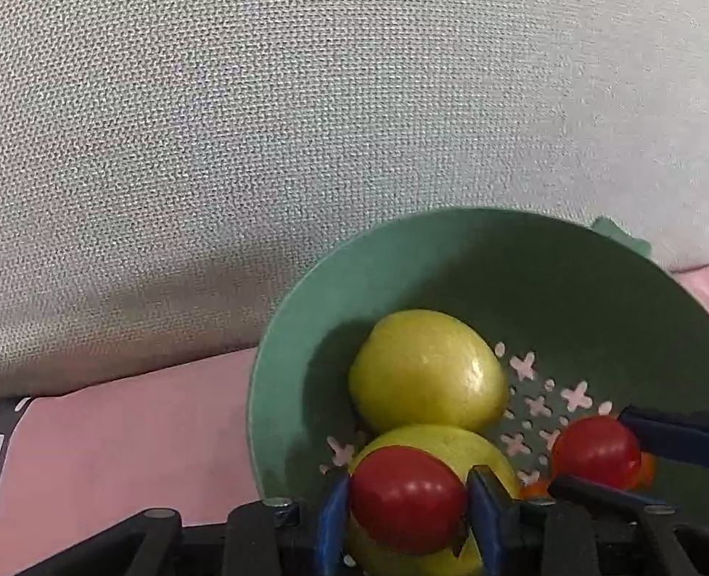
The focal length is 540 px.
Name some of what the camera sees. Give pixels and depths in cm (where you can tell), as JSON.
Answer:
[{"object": "green colander", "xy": [665, 330], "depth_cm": 21.5}, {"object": "red tomato", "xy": [407, 507], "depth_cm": 12.8}, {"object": "yellow pear", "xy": [432, 562]}]

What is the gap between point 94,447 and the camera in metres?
0.235

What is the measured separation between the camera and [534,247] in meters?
0.241

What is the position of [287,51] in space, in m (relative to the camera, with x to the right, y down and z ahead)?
(-0.031, -0.102, 0.217)

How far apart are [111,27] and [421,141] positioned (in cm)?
15.3

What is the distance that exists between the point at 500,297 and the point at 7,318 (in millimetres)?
253

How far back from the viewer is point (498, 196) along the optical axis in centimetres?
28.4

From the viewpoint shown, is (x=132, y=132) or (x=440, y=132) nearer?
(x=132, y=132)

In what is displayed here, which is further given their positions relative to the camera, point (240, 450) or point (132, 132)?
point (240, 450)

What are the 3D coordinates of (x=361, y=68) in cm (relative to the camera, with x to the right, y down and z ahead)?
(0.1, -9.8, 22.9)

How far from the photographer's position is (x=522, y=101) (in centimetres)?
25.4

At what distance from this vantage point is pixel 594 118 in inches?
10.61

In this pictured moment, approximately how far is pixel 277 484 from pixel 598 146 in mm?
247

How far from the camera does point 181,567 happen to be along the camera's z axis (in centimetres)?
8.7

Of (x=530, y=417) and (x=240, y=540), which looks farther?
(x=530, y=417)

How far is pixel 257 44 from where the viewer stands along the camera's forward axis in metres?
0.213

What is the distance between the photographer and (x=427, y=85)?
0.786ft

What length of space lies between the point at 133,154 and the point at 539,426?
22.7 cm
